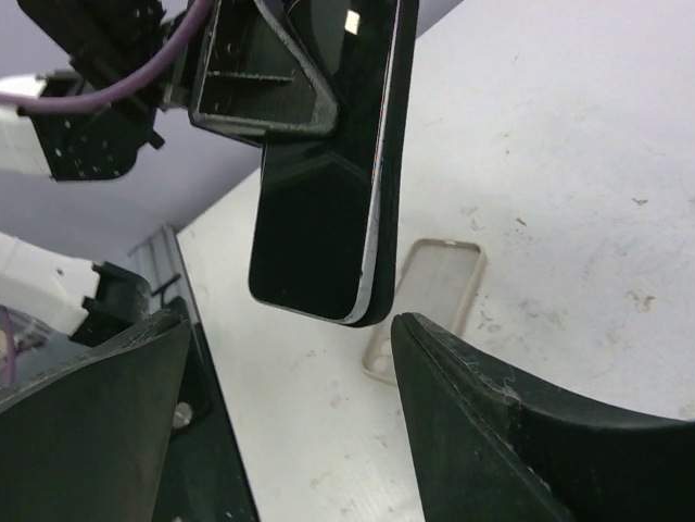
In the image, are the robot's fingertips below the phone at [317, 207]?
Yes.
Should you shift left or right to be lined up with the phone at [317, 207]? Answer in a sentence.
From the hand's current position, the phone at [317, 207] is to the right.
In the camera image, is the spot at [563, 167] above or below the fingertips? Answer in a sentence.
In the camera image, the spot at [563, 167] is above the fingertips.
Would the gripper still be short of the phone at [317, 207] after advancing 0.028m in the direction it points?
Yes.
